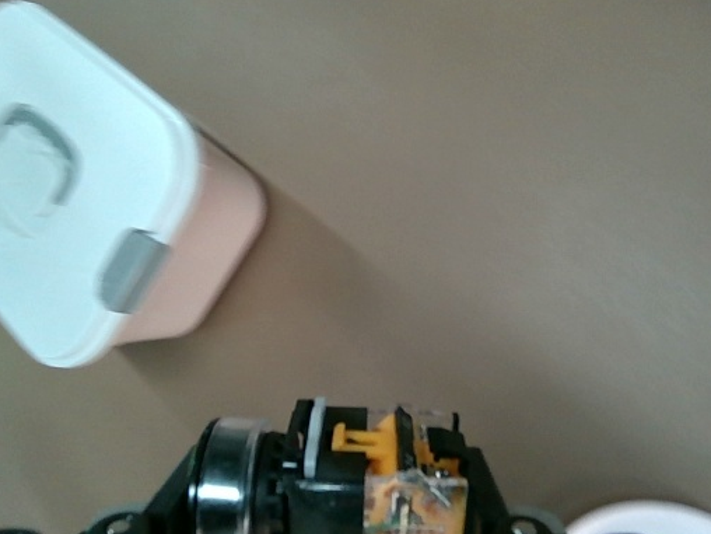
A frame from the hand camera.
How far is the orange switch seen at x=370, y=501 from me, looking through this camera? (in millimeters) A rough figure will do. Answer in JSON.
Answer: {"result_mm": 121}
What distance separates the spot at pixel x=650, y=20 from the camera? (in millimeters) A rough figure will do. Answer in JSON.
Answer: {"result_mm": 433}
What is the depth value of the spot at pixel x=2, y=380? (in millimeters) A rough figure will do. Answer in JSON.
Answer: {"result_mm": 701}
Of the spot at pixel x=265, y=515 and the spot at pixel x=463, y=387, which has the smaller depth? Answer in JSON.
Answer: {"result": "spot at pixel x=265, y=515"}
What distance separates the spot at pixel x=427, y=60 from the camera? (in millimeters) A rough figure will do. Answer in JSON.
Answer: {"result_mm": 510}
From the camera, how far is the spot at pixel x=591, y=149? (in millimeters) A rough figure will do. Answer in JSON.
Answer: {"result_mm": 440}
